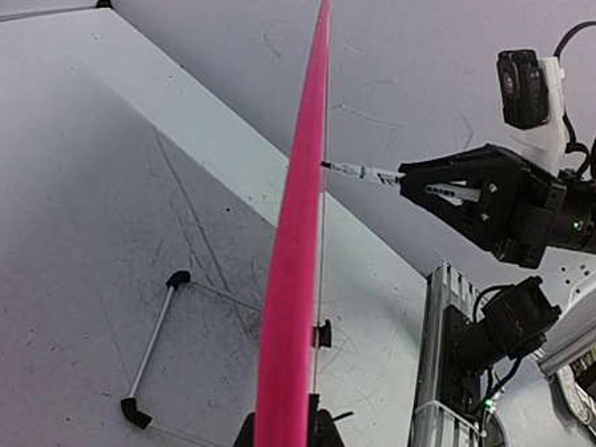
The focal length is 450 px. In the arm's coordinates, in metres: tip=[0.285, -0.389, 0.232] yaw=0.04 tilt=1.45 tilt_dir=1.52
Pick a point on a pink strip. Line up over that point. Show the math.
Pink strip: at (289, 309)
Where the gripper would land: below the picture
Gap right in the picture ≈ -0.029 m
Gap up in the picture ≈ -0.010 m, ignoring height (the point only appears above the landing spot because of the viewpoint)
Picture right, in the arm's axes = (cos(yaw), sin(yaw)) = (cos(0.04), sin(0.04)) = (0.999, 0.040)
Picture up, in the arm's axes = (-sin(yaw), cos(yaw)) = (-0.040, 0.999)
Move = gap right × picture right + gap up × picture up = -0.029 × (0.999, 0.040) + (-0.010) × (-0.040, 0.999) = (-0.029, -0.011) m
Target = tip + move = (0.285, -0.389) + (-0.029, -0.011) = (0.256, -0.400) m
Distance to move = √((-0.029)² + (-0.011)²) = 0.031 m
Lined up before the move (within 0.02 m)? 0.031 ≥ 0.02, so no
